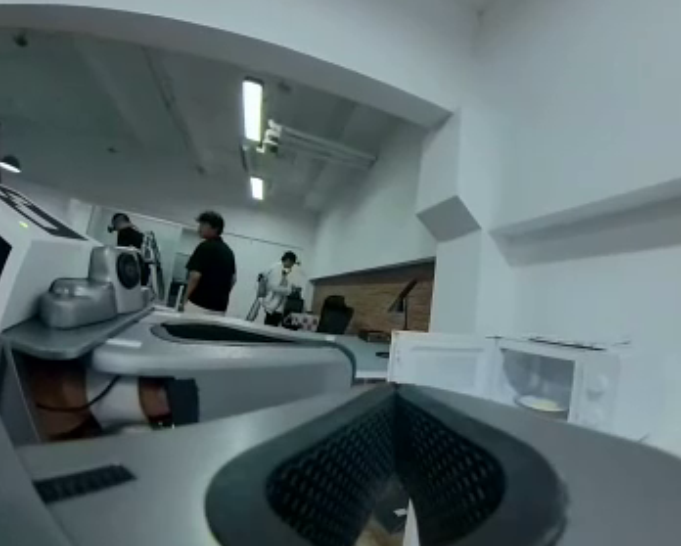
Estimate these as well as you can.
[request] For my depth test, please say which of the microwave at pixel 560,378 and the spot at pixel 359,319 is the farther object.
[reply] Seen from the camera, of the microwave at pixel 560,378 and the spot at pixel 359,319 the further one is the spot at pixel 359,319.
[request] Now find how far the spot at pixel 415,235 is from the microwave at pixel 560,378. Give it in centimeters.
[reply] From the microwave at pixel 560,378 to the spot at pixel 415,235 it is 141.6 centimeters.
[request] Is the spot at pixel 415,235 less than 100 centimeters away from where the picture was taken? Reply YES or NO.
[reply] NO
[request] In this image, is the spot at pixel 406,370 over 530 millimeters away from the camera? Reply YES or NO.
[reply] YES
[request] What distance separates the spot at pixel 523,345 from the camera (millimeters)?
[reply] In camera coordinates, the spot at pixel 523,345 has a depth of 761 millimeters.
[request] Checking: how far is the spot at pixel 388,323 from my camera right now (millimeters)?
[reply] Looking through the camera, the spot at pixel 388,323 is about 2626 millimeters away.
